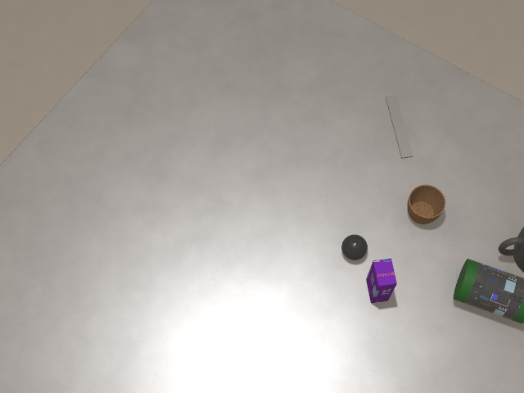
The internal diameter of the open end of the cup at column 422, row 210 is 2.1 in.
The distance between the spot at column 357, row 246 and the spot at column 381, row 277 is 3.3 in.
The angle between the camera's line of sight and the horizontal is 66 deg.
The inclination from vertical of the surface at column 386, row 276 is 90 deg.
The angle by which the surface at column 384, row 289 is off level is 90 deg.
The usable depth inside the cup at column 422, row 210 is 1.7 in.
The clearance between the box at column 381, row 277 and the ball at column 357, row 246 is 1.1 in.
